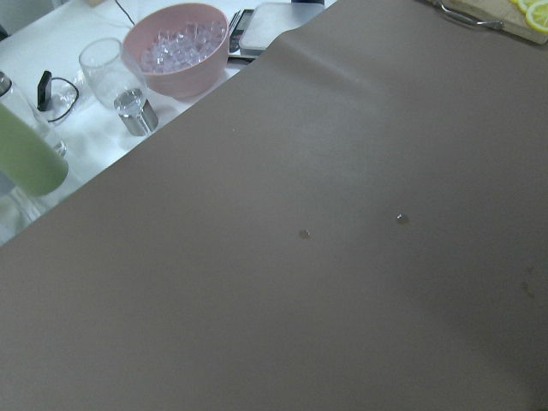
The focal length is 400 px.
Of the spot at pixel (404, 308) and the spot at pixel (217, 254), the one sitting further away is the spot at pixel (217, 254).
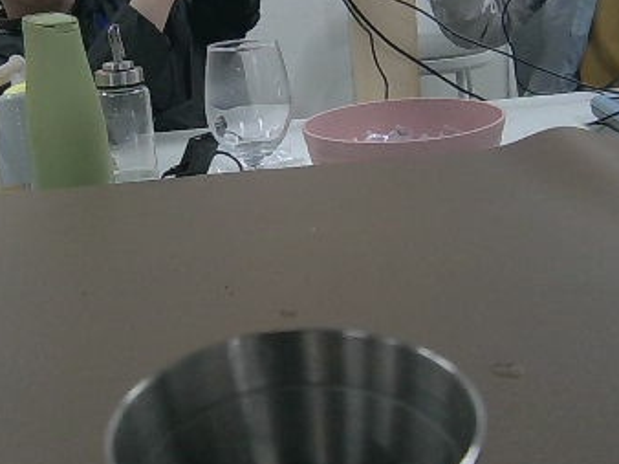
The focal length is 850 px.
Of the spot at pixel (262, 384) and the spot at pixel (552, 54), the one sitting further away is the spot at pixel (552, 54).
